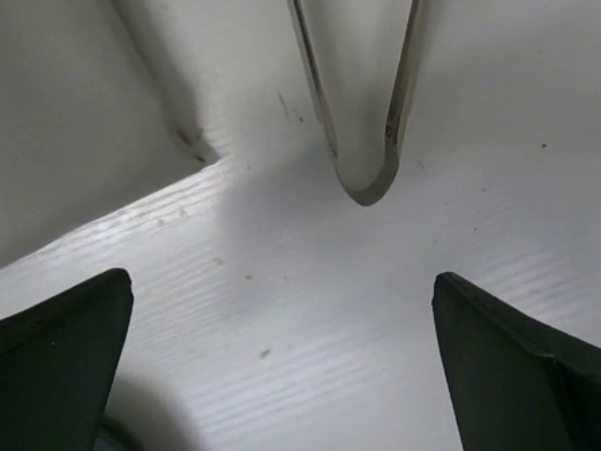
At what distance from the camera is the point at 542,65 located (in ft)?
0.61

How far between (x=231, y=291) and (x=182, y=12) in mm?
107

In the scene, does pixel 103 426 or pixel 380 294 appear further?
pixel 103 426

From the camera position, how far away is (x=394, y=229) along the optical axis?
0.20 m

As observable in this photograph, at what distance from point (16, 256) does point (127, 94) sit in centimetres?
8.5

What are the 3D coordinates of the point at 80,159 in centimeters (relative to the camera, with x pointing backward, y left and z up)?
(-19.1, 8.0, 2.4)

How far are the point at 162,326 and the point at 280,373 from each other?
5.3 centimetres

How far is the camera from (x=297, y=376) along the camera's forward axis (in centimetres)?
22.1

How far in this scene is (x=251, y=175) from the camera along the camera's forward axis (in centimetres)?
20.2

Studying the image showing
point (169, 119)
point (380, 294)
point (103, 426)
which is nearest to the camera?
point (169, 119)

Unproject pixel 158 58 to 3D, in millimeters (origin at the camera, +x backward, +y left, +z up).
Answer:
(-193, 52, 61)

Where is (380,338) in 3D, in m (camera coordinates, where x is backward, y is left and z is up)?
(-0.214, -0.032, -0.046)

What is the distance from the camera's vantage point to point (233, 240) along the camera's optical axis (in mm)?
209

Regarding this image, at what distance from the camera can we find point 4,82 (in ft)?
0.62

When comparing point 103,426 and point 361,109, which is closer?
point 361,109

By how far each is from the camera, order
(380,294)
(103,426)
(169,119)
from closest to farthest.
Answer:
(169,119) < (380,294) < (103,426)

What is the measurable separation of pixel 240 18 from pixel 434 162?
0.09m

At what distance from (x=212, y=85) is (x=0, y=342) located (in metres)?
0.13

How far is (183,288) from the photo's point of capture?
0.21 meters

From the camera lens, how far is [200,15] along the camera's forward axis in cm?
18.9

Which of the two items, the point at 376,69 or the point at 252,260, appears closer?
the point at 376,69

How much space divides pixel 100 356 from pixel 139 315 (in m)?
0.09

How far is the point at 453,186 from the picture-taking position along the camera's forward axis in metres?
0.20
